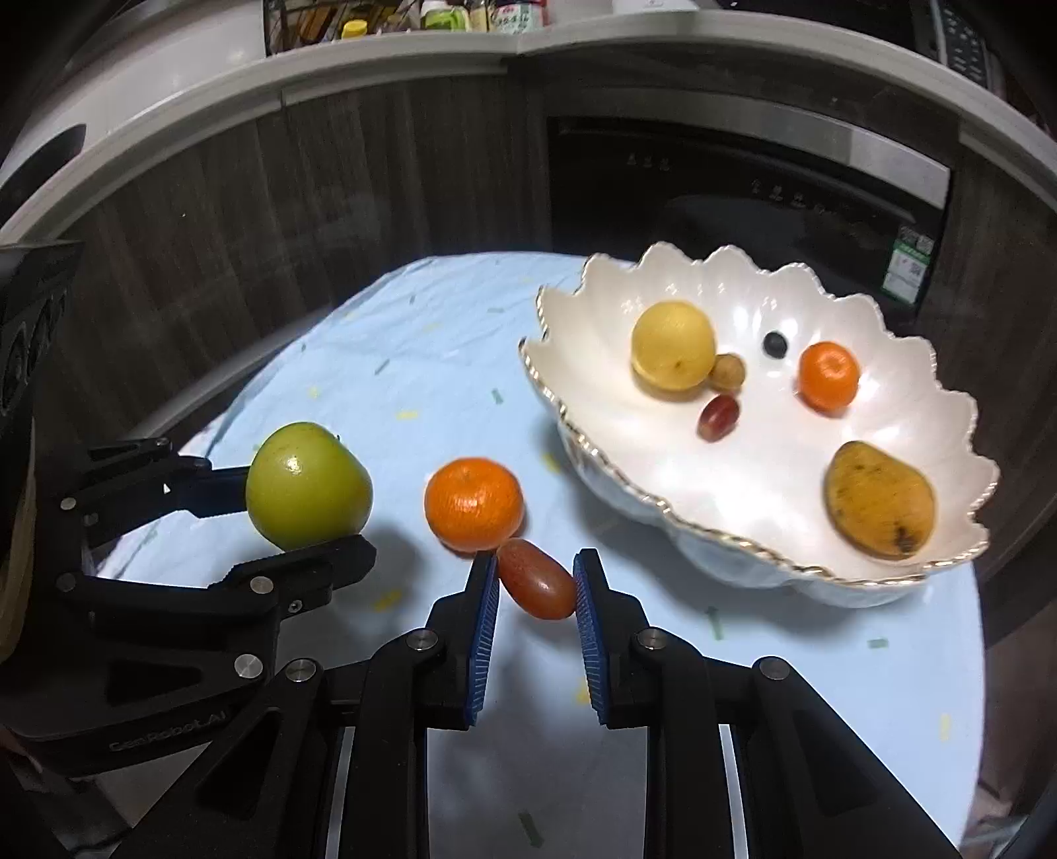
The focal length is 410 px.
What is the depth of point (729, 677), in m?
0.068
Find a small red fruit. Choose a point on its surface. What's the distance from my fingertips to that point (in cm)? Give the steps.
Where the fingertips would meet: at (538, 567), depth ≈ 12.9 cm
Small red fruit: at (536, 579), depth ≈ 11.5 cm
Ahead = object depth - fingertip depth = 11.5 - 12.9 = -1.4 cm
Right of the fingertips ≈ -0.1 cm
Down from the fingertips ≈ 0.0 cm
Total distance = sqrt(ahead^2 + right^2 + down^2) = sqrt((-1.4)^2 + (-0.1)^2 + 0.0^2) = 1.4 cm
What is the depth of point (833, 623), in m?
0.140
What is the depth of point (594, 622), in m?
0.085
